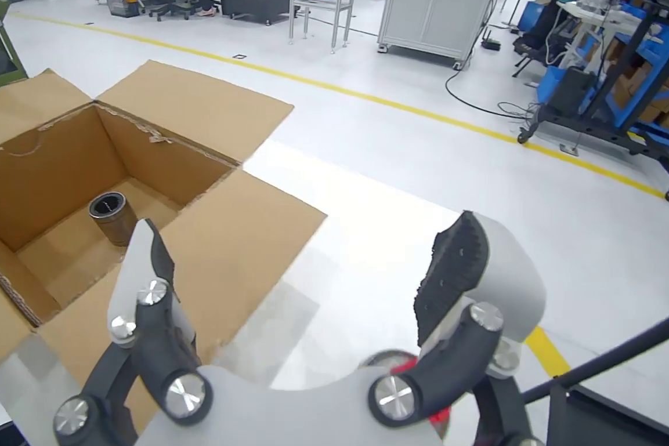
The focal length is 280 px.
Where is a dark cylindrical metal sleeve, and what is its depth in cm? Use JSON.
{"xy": [108, 218], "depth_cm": 37.7}
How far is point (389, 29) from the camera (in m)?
2.865
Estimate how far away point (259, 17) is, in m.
3.772
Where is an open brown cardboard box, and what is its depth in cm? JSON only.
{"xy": [17, 183], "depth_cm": 37.9}
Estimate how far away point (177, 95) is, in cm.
40.7
